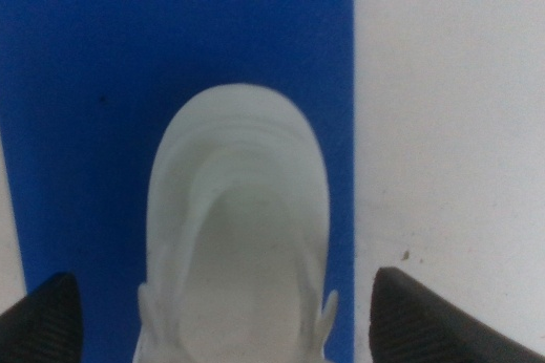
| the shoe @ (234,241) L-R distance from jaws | Right 2 mm |
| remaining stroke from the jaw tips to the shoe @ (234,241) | 13 mm |
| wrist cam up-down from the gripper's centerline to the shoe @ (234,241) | Up 11 mm |
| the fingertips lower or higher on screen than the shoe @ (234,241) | Lower |
